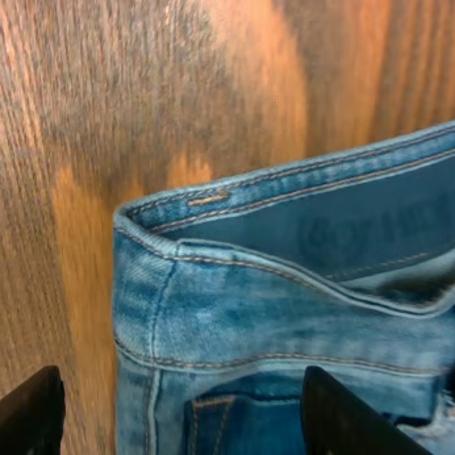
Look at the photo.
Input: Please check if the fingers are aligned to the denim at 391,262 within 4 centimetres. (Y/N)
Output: N
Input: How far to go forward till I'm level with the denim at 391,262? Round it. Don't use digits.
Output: five centimetres
